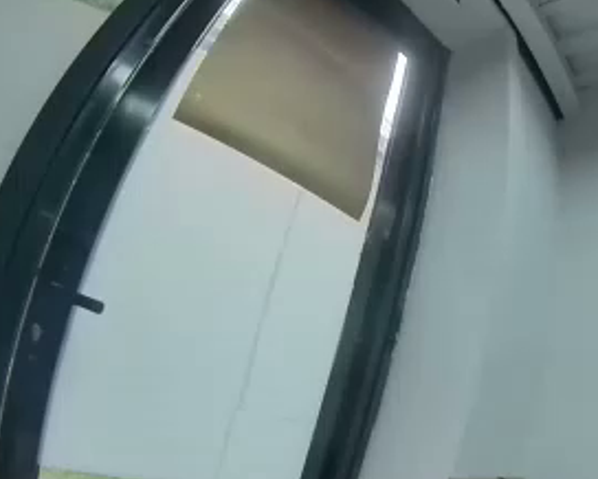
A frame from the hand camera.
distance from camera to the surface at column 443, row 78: 136.2 centimeters
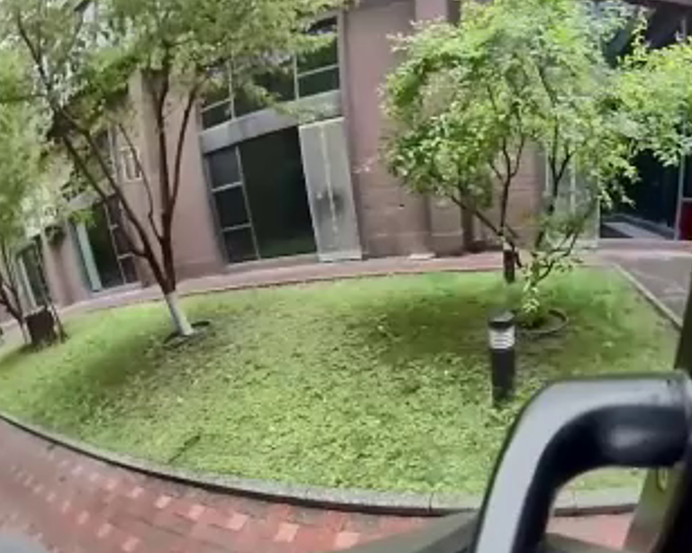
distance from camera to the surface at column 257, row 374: 289.9 centimeters
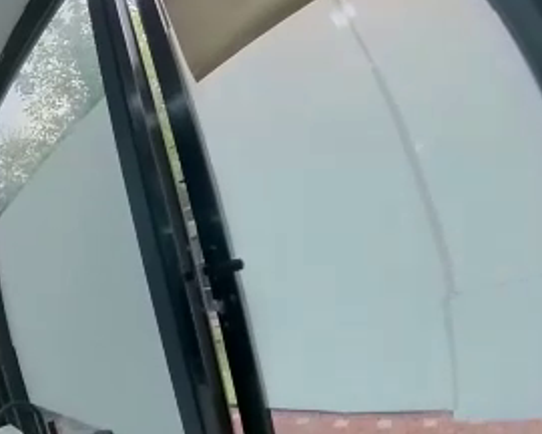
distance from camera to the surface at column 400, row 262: 53.2 centimeters
